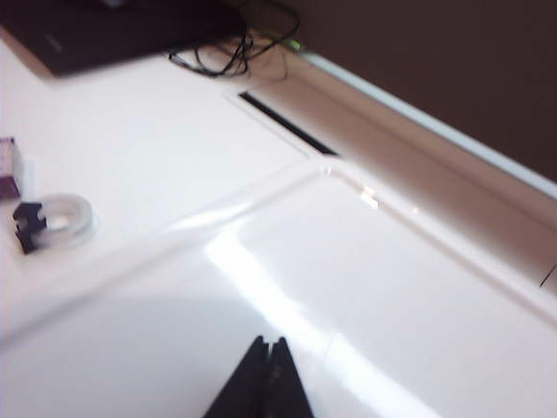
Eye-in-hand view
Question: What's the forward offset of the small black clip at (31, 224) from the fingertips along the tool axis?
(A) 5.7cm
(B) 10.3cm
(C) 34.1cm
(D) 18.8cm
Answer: D

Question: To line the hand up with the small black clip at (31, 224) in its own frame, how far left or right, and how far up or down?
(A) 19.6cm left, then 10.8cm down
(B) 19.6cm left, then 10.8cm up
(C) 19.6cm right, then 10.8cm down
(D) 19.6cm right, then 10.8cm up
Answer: A

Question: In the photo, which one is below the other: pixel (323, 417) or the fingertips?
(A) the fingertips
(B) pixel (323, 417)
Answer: B

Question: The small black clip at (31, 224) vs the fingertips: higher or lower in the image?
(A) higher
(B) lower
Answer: A

